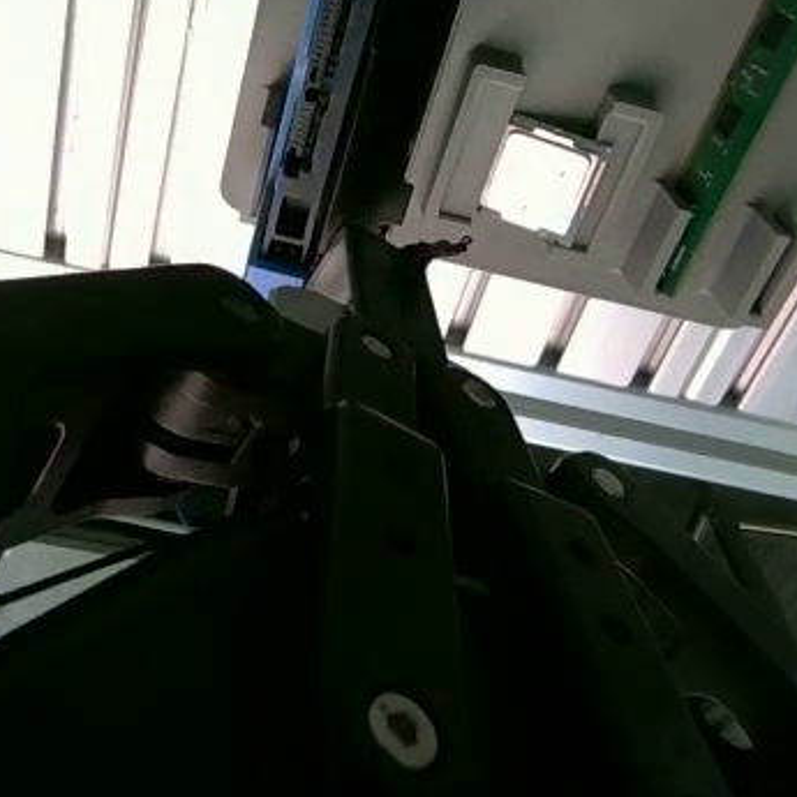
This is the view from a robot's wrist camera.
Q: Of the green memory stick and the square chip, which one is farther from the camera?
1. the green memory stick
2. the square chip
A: 2
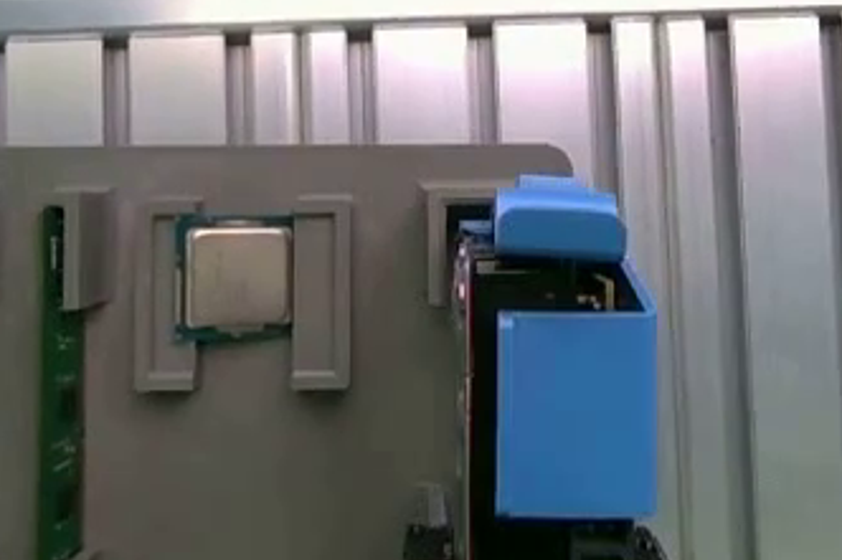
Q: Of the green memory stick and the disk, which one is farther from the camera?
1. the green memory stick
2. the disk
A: 1
